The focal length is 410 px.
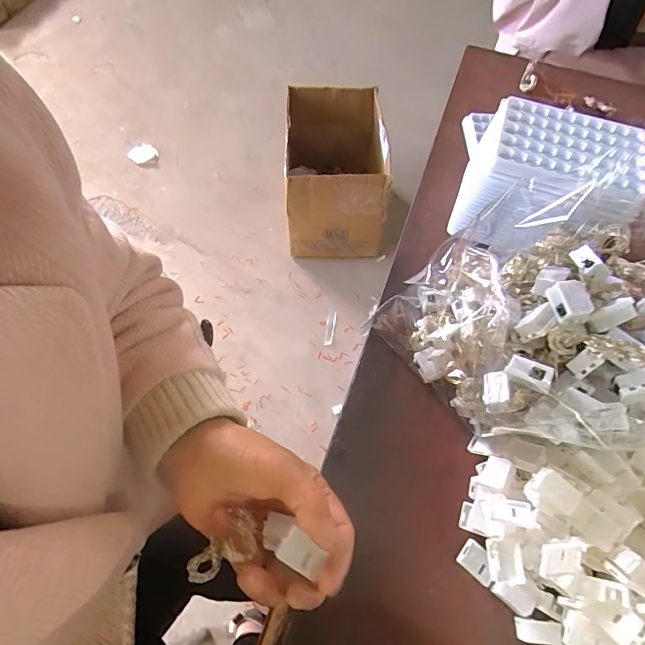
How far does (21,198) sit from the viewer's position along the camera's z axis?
210mm

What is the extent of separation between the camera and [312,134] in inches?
56.07

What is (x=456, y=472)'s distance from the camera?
1.053 feet

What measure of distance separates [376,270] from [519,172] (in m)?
0.929

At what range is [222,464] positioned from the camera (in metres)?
0.255

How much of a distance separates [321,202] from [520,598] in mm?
962

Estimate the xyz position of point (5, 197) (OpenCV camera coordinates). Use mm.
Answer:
(-153, -60, 204)

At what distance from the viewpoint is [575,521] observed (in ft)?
0.866

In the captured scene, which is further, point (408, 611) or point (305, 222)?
point (305, 222)

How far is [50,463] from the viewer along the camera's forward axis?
0.217m

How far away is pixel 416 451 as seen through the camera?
32.7 cm

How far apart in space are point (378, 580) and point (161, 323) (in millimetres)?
258

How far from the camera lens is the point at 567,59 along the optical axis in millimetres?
629

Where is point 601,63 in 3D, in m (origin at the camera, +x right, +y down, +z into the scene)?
(0.439, -0.405, 0.647)

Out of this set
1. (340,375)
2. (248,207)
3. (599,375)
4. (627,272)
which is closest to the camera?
(599,375)

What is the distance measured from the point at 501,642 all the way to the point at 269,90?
174.1cm

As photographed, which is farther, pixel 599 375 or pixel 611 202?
pixel 611 202

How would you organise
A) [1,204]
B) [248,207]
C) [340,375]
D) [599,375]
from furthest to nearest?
[248,207], [340,375], [599,375], [1,204]

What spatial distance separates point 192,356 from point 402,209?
3.965 feet

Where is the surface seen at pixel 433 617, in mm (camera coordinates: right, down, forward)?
(76, 202, 280)

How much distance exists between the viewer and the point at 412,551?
0.981 feet

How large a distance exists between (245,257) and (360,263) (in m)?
0.353

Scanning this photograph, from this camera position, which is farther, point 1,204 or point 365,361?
point 365,361
